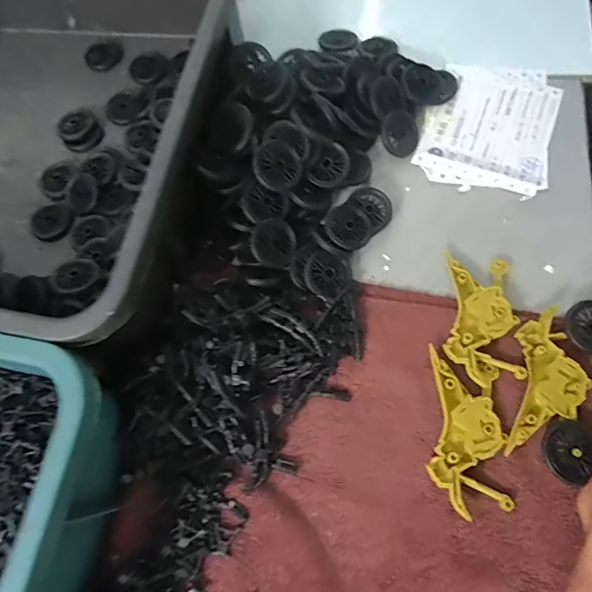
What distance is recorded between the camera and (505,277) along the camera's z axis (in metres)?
0.33

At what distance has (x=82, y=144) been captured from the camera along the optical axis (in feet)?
1.38

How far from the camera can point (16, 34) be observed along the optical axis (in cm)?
49.2

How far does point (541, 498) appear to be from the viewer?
0.27 meters

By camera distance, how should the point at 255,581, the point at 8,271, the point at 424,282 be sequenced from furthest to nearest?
the point at 8,271 > the point at 424,282 > the point at 255,581

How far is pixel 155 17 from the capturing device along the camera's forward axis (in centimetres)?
45.2

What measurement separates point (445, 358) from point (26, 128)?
459mm

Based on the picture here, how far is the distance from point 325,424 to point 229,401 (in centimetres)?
7.1

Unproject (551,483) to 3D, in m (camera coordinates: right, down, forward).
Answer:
(0.164, 0.120, 0.277)

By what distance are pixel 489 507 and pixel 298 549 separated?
126 millimetres

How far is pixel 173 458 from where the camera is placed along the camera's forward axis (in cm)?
29.5

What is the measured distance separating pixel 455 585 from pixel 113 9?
0.58m

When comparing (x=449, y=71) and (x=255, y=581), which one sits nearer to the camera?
(x=255, y=581)

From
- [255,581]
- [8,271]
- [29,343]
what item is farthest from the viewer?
[8,271]

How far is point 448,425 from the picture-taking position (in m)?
0.29

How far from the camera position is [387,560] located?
0.893 feet

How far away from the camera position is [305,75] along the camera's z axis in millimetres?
354

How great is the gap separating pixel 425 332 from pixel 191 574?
228 millimetres

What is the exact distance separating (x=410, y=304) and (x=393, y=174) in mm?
119

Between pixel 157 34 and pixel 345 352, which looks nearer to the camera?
pixel 345 352

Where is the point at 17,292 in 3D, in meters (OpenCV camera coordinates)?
(-0.214, -0.003, 0.331)

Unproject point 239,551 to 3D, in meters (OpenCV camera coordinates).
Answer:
(-0.037, 0.169, 0.287)
